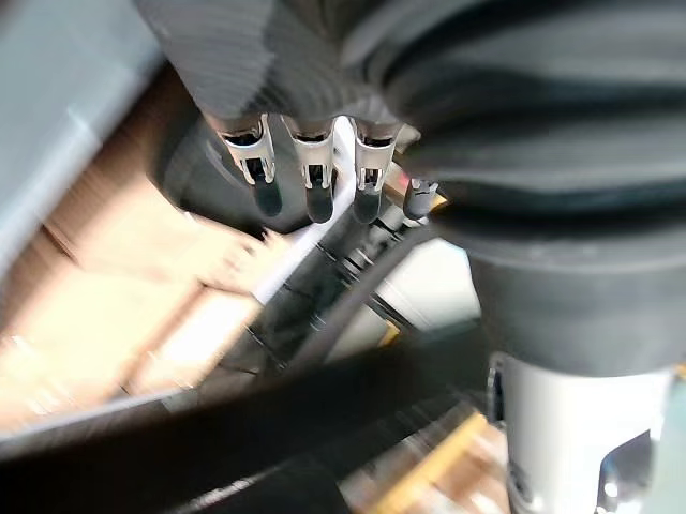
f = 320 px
Give the depth of pixel (205,107) relative to the camera.
3.8 inches

Estimate how far from the lens pixel (385,172) is.
5.6 inches

Distance of pixel (546,105) from the lens?
1.8 inches

What distance separates pixel (338,84) from the camera?
3.0 inches

When you look at this photo, can you tell me which of the two, pixel (241,43) or pixel (323,109), is positioned farther away from the camera that took it?
pixel (323,109)

Tell me the distance from the camera to pixel (429,150).
2.5 inches

How far from pixel (205,107) is pixel (546,105)?
3.6 inches

